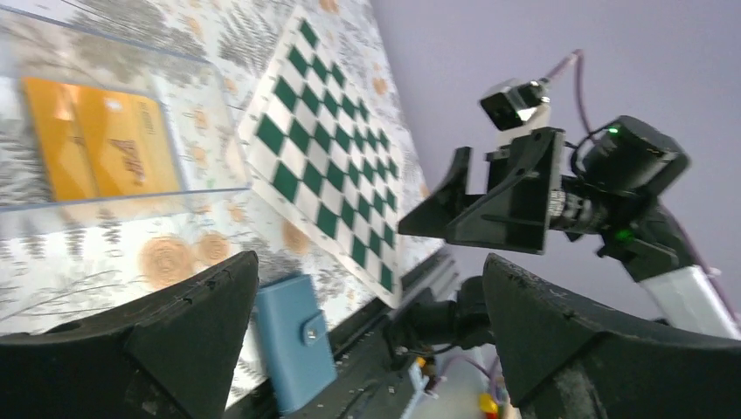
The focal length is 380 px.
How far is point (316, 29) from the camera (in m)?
0.564
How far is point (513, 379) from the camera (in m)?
0.114
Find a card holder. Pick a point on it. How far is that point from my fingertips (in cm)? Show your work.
Where the fingertips would meet: pixel (366, 261), depth ≈ 14.9 cm
Card holder: pixel (292, 323), depth ≈ 32.6 cm
Forward = object depth − fingertip depth = 32.6 − 14.9 = 17.7 cm
Right of the fingertips ≈ -6.8 cm
Down from the fingertips ≈ 7.7 cm
Straight-line distance = √(forward² + right² + down²) = √(17.7² + (-6.8)² + 7.7²) = 20.5 cm
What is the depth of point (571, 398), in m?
0.081
